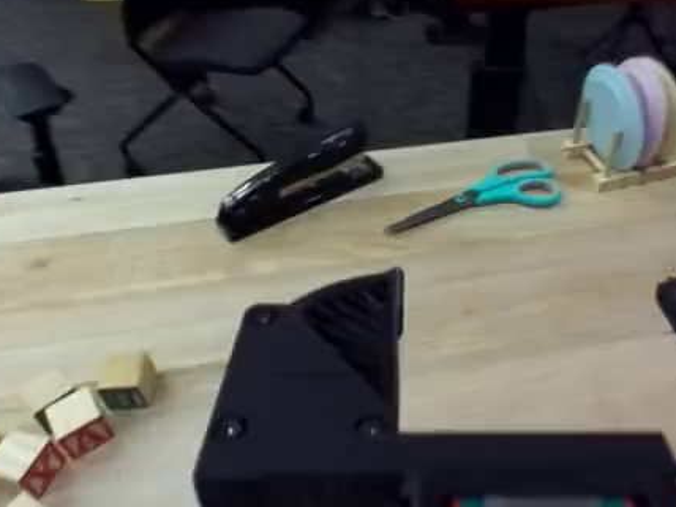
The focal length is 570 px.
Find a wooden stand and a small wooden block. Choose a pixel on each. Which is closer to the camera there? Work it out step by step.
Wooden stand: pixel (610, 180), depth ≈ 58.2 cm
Small wooden block: pixel (127, 387), depth ≈ 40.9 cm
Depths: 40.9 < 58.2
Answer: small wooden block
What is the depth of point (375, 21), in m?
2.714
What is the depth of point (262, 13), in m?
1.704
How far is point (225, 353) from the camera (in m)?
0.454
